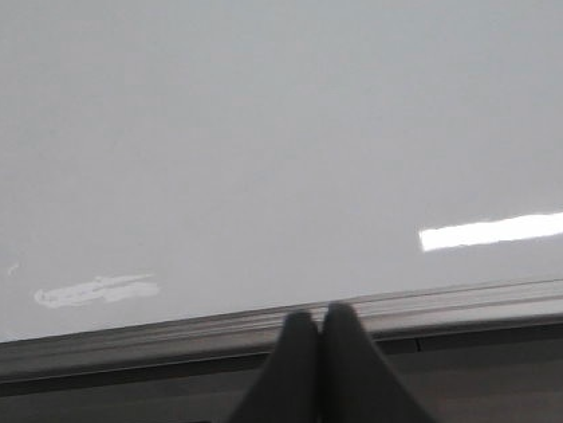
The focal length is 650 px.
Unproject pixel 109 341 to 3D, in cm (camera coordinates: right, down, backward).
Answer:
(-9.0, 6.8, -35.9)

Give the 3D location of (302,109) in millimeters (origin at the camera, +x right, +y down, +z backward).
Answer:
(11, -53, -338)

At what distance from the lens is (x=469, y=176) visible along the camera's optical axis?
0.309 metres

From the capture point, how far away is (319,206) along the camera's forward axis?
1.085ft

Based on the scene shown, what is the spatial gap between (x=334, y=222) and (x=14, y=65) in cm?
21.7

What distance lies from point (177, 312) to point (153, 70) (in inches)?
5.23

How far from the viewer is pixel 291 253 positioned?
33.3cm

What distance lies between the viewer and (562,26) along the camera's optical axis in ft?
0.989

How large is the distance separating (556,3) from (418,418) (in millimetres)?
280

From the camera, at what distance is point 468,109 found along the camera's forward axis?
312 millimetres

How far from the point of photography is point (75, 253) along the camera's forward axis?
0.372 metres

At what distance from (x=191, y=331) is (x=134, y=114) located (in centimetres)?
12.2

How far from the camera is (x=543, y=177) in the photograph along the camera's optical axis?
298 mm

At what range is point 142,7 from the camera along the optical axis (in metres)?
0.374

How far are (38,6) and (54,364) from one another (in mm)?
206

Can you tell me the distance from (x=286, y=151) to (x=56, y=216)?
0.451 ft

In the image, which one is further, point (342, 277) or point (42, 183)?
point (42, 183)

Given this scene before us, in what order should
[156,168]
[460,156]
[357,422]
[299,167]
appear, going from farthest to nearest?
1. [156,168]
2. [299,167]
3. [460,156]
4. [357,422]

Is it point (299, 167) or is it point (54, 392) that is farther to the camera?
point (54, 392)

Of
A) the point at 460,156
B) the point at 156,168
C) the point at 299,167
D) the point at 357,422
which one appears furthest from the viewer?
the point at 156,168

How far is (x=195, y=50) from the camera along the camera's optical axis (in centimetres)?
36.1

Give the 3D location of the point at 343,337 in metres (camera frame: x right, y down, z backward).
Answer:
(0.010, 0.019, -0.101)

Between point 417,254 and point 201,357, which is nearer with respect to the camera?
point 417,254
